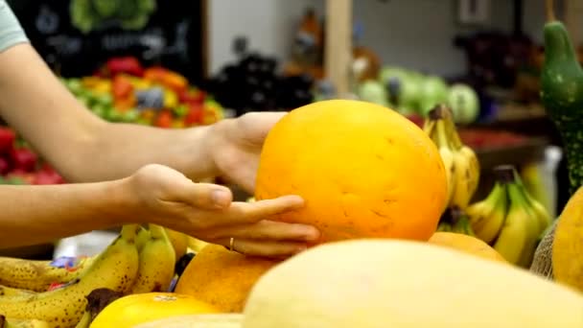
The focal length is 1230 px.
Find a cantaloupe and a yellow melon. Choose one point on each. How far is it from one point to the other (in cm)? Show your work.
Cantaloupe: pixel (222, 277), depth ≈ 118.8 cm
Yellow melon: pixel (354, 171), depth ≈ 114.8 cm
Gap in the image plane ≈ 16.3 cm
Depth gap = 118.8 − 114.8 = 4.0 cm
Straight-line distance = √(gap in the image plane² + depth gap²) = √(16.3² + 4.0²) = 16.8 cm
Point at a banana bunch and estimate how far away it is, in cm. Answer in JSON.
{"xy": [454, 157], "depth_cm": 178.8}
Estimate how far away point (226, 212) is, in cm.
117.9
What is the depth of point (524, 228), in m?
1.689
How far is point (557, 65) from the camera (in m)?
1.659
